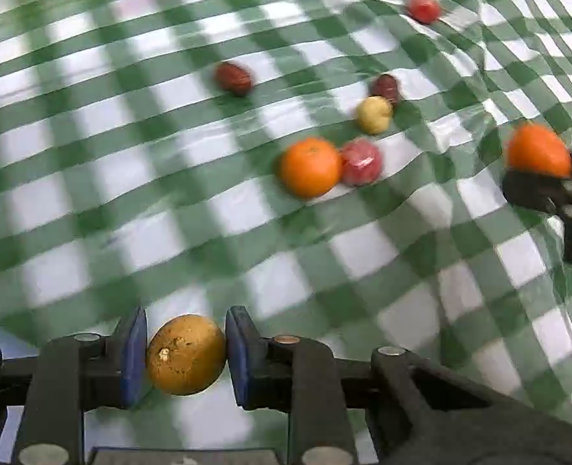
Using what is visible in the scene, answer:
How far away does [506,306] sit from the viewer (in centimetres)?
29.7

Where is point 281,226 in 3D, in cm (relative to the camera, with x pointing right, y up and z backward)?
(-0.3, 0.3, -30.3)

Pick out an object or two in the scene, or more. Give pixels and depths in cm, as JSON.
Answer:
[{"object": "bright red fruit", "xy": [422, 7], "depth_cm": 42.0}, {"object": "pink-red wrapped fruit", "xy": [361, 162], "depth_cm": 31.4}, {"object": "yellow fruit", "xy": [374, 114], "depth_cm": 34.3}, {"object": "small yellow-orange citrus", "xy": [186, 353], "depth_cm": 12.3}]

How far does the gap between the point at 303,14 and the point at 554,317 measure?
0.329 meters

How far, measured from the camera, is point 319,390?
0.284 feet

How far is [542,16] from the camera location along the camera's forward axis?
478 millimetres

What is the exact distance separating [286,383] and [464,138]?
12.37 inches

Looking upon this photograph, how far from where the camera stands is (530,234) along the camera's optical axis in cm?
32.2

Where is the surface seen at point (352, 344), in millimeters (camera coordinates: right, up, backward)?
(39, -62, -262)

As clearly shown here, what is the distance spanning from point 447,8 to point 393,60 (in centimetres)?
12.0

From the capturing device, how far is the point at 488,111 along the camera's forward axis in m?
0.365

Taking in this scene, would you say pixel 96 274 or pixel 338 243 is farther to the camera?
pixel 338 243

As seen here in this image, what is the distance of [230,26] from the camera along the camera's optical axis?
39.1cm

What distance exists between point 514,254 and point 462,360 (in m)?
0.092

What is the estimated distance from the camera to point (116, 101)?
0.336 m

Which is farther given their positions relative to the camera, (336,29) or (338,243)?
(336,29)

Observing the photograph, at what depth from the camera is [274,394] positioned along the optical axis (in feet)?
0.327

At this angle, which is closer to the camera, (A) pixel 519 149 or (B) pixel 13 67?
(A) pixel 519 149
